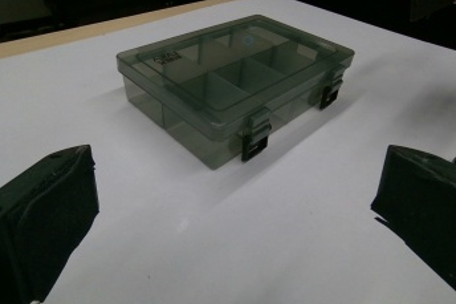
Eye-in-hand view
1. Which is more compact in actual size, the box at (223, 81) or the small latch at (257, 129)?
the small latch
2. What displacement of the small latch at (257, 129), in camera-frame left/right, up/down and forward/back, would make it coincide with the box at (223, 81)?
1.0 in to the left, 1.6 in up, 0.8 in forward
